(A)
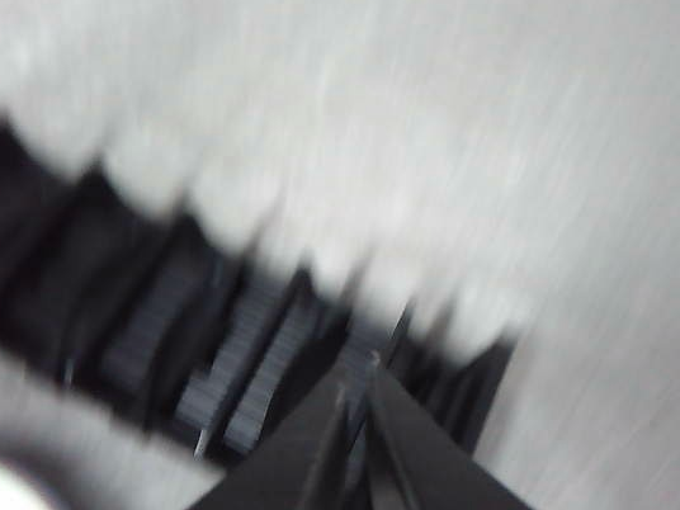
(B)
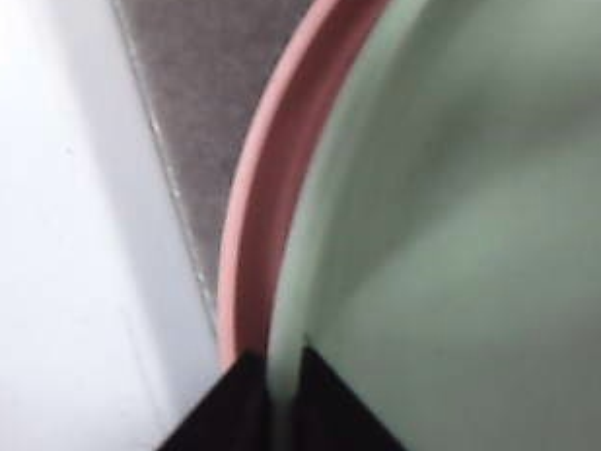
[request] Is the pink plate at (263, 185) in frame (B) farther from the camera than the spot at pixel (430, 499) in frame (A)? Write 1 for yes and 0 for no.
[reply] 1
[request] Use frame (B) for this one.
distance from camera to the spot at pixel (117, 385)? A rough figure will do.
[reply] 20 centimetres
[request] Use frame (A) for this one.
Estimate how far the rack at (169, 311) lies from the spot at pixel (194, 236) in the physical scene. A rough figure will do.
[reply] 6 centimetres
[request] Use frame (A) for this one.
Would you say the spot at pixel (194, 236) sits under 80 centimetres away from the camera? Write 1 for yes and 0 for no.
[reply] 1
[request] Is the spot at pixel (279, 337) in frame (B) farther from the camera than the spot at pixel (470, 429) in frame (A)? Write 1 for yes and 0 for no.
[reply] 0
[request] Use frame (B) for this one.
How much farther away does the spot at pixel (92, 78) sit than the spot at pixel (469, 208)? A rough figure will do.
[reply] 6 centimetres
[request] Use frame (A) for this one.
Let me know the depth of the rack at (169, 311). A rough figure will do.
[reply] 34 centimetres
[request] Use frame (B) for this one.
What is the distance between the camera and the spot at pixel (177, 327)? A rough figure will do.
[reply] 20 centimetres
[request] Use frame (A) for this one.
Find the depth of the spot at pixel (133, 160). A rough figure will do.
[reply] 41 centimetres
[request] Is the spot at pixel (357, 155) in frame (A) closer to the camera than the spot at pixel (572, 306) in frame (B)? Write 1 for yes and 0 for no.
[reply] 0
